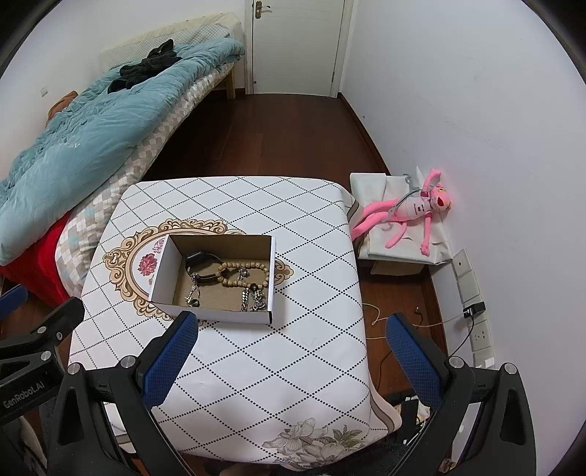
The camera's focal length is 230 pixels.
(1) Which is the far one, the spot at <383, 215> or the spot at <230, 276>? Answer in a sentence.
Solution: Of the pair the spot at <383, 215> and the spot at <230, 276>, the one farther out is the spot at <383, 215>.
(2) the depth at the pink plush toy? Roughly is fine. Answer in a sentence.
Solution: Along the camera's viewing axis, the pink plush toy is 756 millimeters out.
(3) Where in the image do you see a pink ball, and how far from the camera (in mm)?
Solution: I can't spot any pink ball.
